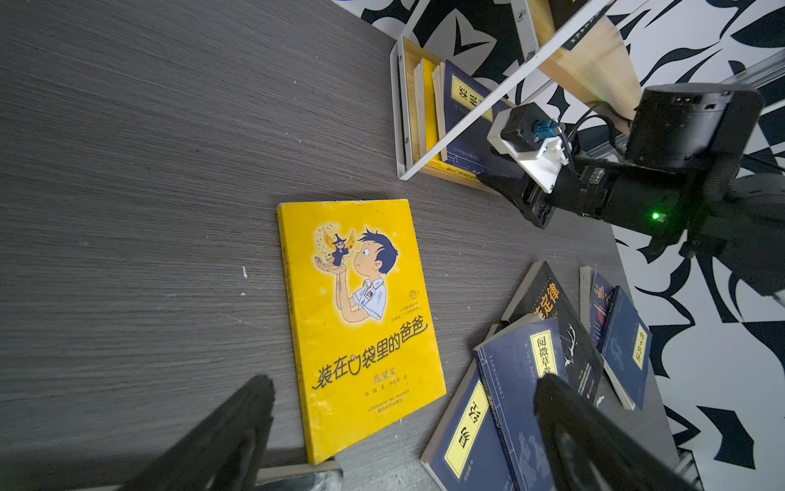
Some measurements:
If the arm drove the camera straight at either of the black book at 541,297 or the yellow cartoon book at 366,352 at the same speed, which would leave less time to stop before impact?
the yellow cartoon book
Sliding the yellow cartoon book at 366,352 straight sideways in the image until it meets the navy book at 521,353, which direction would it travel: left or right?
right
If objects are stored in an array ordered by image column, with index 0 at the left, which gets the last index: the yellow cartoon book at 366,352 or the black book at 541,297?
the black book
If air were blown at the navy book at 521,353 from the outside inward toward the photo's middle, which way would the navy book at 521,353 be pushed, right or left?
left
